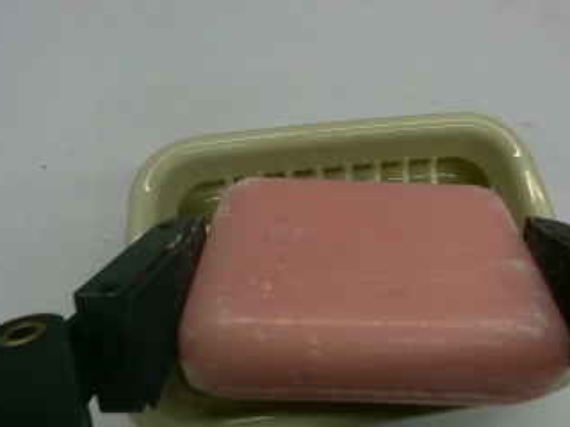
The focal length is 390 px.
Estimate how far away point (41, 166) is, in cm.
14.8
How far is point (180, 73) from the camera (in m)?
0.17
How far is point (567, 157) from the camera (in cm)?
15.8
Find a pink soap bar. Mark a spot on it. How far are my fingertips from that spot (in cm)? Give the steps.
Where the fingertips would meet: at (359, 235), depth: about 11.2 cm
Pink soap bar: at (369, 298), depth: about 7.2 cm
Ahead = object depth - fingertip depth = 7.2 - 11.2 = -4.0 cm
Right of the fingertips: about -0.2 cm
Down from the fingertips: about 0.9 cm
Distance = sqrt(ahead^2 + right^2 + down^2) = sqrt((-4.0)^2 + (-0.2)^2 + 0.9^2) = 4.1 cm
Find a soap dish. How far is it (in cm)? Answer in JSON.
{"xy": [456, 146], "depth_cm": 12.7}
